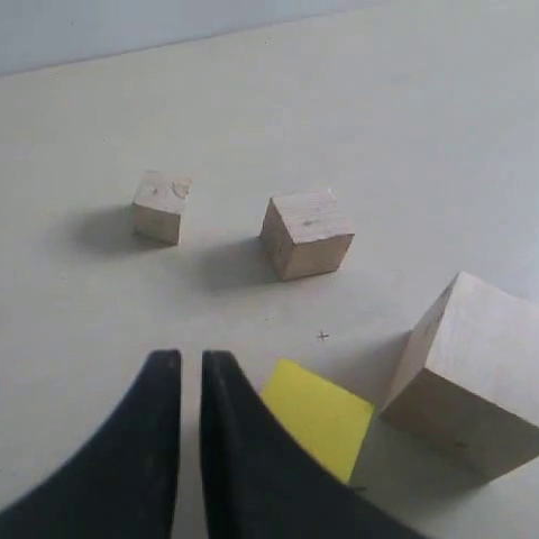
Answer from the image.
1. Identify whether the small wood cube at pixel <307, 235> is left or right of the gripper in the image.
right
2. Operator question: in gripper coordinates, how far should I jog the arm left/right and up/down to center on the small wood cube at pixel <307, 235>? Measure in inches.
3.3 to the right, then 2.5 down
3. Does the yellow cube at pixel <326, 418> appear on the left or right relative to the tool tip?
right
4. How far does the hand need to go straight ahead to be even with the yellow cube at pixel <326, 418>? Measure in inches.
6.0
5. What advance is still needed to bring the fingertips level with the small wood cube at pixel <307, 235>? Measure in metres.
0.281
